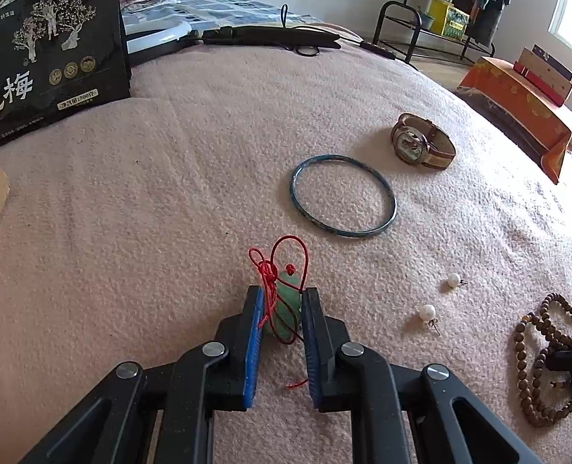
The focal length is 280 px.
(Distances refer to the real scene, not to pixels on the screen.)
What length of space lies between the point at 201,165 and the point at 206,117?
0.061 m

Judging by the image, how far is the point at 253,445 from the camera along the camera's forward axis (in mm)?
90

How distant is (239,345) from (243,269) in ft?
0.193

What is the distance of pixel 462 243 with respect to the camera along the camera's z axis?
0.168 m

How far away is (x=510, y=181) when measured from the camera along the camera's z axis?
0.230 metres

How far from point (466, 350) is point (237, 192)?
164 mm

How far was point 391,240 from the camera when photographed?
0.161 meters

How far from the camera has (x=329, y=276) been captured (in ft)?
0.466

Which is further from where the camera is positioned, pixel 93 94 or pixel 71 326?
pixel 93 94

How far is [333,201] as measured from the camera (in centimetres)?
17.2

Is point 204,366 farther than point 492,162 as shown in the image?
No

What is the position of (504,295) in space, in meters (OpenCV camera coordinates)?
(0.149, 0.044, 0.147)

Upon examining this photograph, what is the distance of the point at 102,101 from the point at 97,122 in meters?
0.040

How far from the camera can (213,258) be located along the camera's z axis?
139 mm

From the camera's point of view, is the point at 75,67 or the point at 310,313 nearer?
the point at 310,313

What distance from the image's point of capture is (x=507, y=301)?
144 millimetres

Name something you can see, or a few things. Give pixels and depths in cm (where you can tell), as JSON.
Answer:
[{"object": "pink blanket", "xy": [142, 210], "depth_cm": 15.2}, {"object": "green pendant", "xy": [282, 310], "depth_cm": 12.6}, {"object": "blue bangle", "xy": [344, 196]}, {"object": "black printed bag", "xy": [37, 55]}, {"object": "red cord", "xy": [280, 255]}, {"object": "leather-strap watch", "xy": [424, 148], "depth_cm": 20.0}]

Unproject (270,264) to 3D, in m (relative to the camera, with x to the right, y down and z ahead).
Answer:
(-0.008, 0.016, 0.137)
